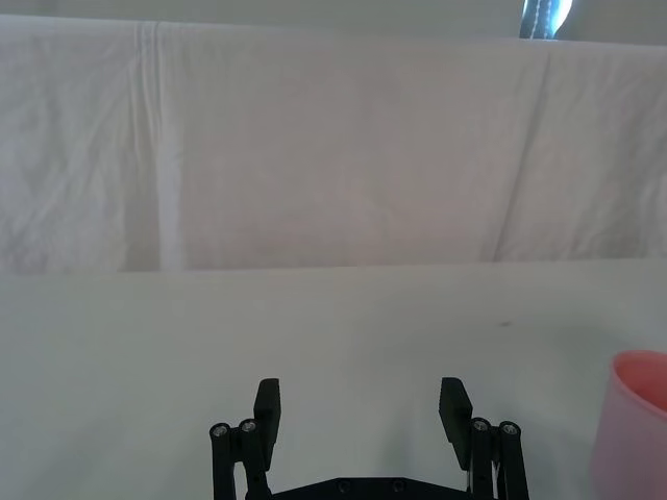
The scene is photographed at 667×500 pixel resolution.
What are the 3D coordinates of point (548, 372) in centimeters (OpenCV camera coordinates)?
(20.4, 11.8, 39.6)

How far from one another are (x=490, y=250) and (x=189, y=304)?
0.47 meters

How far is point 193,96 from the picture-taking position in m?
0.51

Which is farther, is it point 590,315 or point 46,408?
point 590,315

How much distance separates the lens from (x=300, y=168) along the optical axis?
567 mm

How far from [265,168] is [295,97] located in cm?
10.1

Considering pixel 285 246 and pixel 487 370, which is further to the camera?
pixel 285 246

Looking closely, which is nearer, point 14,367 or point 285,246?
point 14,367

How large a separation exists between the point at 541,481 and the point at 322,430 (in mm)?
163

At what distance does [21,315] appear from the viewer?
0.45 metres

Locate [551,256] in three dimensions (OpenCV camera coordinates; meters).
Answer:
(0.360, 0.011, 0.689)

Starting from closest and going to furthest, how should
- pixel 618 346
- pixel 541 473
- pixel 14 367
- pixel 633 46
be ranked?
pixel 541 473 → pixel 14 367 → pixel 618 346 → pixel 633 46

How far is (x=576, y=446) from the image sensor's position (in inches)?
12.57

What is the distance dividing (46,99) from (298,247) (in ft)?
1.20

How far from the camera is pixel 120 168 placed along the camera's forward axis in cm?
53.9

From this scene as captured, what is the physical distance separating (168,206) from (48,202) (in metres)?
0.15

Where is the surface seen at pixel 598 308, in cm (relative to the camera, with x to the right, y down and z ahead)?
(32.3, 7.2, 50.6)

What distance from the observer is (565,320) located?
47.9cm

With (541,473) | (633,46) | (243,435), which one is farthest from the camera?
(633,46)

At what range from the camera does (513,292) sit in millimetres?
534

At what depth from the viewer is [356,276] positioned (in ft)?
1.84

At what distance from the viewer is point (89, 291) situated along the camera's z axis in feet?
1.65

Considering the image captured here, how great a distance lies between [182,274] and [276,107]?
0.824 ft
